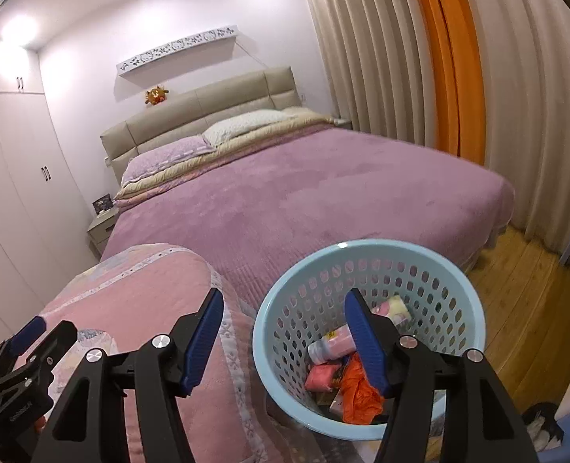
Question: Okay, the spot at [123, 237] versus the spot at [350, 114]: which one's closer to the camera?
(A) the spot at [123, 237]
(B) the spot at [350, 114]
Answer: A

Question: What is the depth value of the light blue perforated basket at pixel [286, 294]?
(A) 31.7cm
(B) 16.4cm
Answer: A

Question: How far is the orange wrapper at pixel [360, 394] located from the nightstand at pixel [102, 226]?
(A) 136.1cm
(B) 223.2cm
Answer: B

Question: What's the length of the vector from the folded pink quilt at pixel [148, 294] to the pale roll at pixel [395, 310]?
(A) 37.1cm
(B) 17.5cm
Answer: A

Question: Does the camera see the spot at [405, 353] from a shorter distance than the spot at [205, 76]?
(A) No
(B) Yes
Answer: B

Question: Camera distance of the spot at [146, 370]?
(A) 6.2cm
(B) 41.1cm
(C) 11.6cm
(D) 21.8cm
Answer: A

